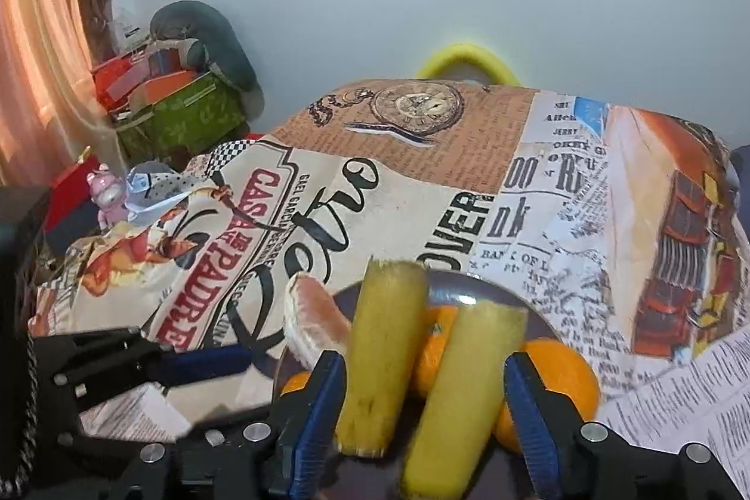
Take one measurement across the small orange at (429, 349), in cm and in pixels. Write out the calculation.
Physical size ≈ 5.4 cm
Edge pixels: (415, 391), (444, 306)
Size in the image = sqrt((444 - 415)^2 + (391 - 306)^2) = 90 px
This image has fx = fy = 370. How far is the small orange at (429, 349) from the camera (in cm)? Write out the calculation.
Depth = focal length * physical size / size in the image = 370 * 5.4 / 90 = 22.2 cm
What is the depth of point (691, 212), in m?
0.306
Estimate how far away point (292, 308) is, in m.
0.234
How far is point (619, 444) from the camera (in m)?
0.069
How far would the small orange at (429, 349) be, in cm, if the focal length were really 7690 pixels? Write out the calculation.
Depth = focal length * physical size / size in the image = 7690 * 5.4 / 90 = 461.4 cm
